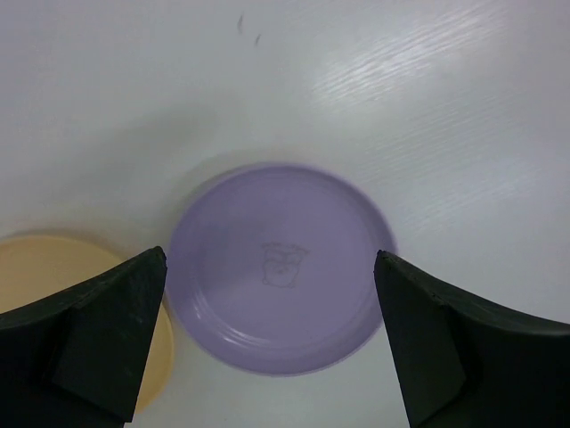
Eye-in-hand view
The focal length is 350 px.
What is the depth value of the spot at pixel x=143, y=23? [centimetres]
It's about 25.7 centimeters away.
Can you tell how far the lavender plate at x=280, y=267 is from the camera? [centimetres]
31.4 centimeters, roughly.
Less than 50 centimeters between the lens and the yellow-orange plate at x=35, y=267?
yes
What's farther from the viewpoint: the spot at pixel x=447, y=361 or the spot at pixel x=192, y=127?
The farther one is the spot at pixel x=192, y=127.
